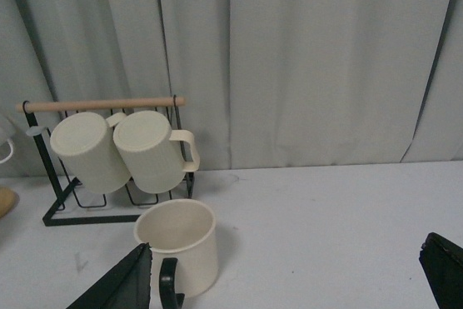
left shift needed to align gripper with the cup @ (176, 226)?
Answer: yes
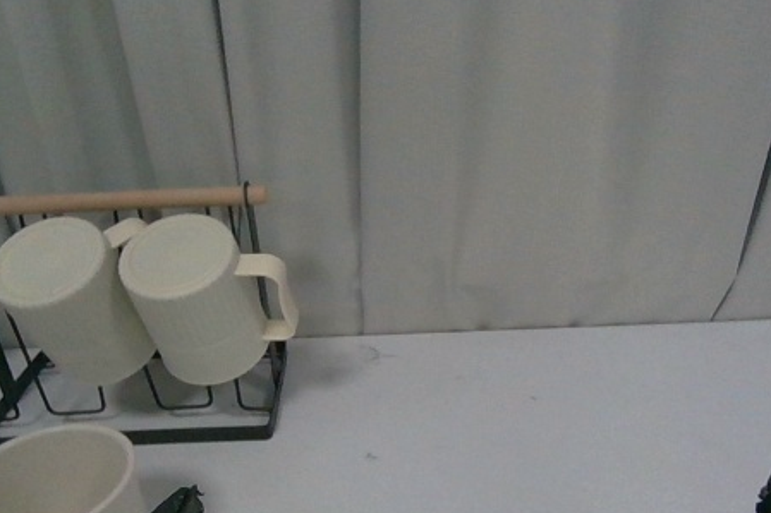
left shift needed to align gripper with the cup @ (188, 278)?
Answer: yes
